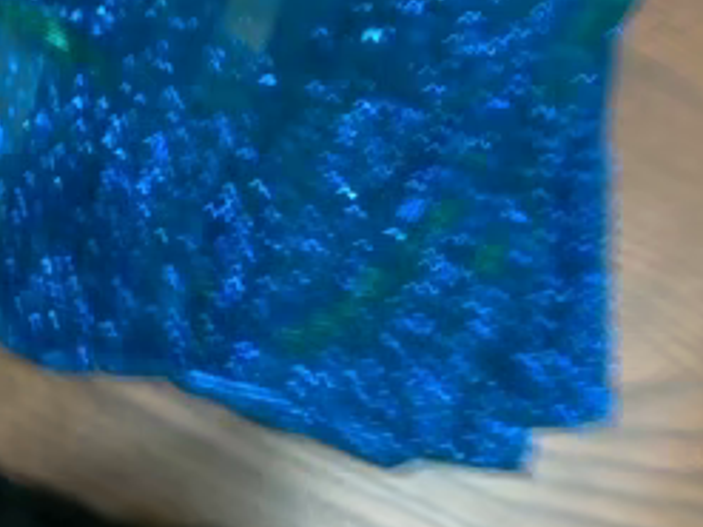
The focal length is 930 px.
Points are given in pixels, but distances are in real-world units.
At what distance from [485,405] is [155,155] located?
0.115 meters

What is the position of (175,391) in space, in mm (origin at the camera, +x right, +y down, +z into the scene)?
(-48, 35, 251)

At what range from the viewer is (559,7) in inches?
11.27

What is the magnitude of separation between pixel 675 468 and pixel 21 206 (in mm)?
203

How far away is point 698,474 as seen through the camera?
28.0 cm

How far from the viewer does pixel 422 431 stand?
0.837 ft

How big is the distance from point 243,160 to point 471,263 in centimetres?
7.2

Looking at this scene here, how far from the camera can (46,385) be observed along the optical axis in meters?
0.244

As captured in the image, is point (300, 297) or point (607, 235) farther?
point (607, 235)

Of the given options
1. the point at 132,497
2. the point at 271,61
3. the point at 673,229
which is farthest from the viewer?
the point at 673,229

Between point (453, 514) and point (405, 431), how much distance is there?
0.030m

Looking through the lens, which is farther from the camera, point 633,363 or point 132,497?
point 633,363

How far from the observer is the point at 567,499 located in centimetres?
26.9

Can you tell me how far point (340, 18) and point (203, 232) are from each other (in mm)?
76

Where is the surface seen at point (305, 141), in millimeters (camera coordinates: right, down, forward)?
(-13, -35, 265)

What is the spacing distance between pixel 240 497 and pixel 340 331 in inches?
2.04

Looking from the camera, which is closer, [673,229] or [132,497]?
[132,497]

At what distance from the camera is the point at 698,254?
29.3 centimetres

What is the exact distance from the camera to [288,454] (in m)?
0.255

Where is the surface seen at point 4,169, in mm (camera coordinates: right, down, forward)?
(-92, -25, 245)

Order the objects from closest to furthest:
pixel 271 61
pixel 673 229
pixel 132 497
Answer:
pixel 132 497 < pixel 271 61 < pixel 673 229

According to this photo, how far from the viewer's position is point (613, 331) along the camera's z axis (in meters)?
0.282

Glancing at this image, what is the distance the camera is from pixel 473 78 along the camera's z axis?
0.278m
